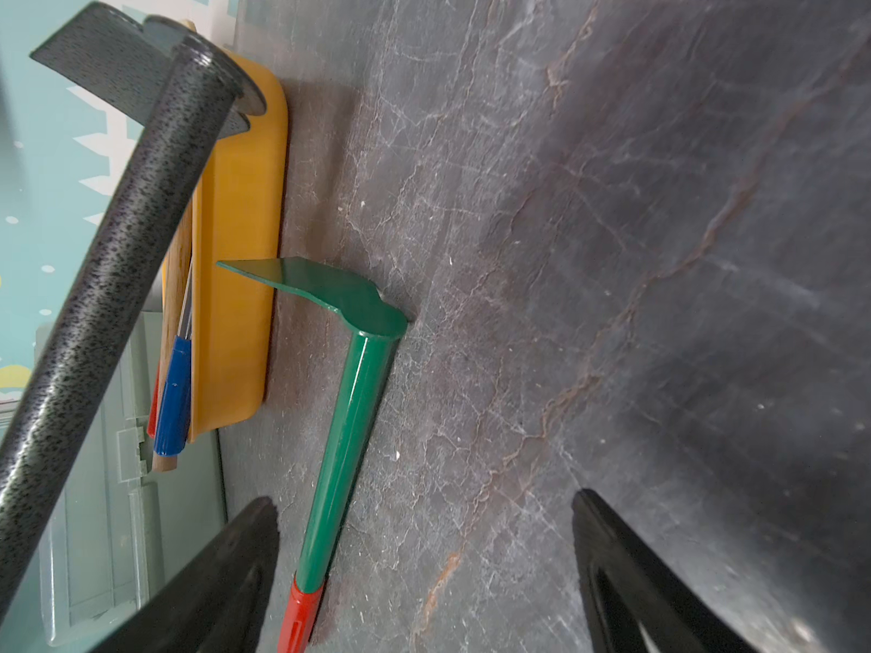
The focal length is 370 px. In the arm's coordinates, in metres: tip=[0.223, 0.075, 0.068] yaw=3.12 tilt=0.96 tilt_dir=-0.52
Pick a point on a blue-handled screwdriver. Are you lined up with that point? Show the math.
Blue-handled screwdriver: pixel (172, 395)
Going straight down, the gripper lands at: (556, 457)
Gap right in the image: about -0.341 m
Gap up in the image: about -0.036 m, ignoring height (the point only appears above the landing spot because of the viewpoint)
Image right, in the arm's axes = (cos(yaw), sin(yaw)) = (cos(3.12), sin(3.12)) = (-1.000, 0.022)
Image up, in the arm's axes = (-sin(yaw), cos(yaw)) = (-0.022, -1.000)
Move = gap right * image right + gap up * image up = -0.341 * (-1.000, 0.022) + (-0.036) * (-0.022, -1.000) = (0.342, 0.028) m
Target = tip + move = (0.223, 0.075) + (0.342, 0.028) = (0.565, 0.103) m
Length of the move = sqrt(0.342^2 + 0.028^2) = 0.343 m
Lined up (within 0.02 m)? 0.343 >= 0.02, so no
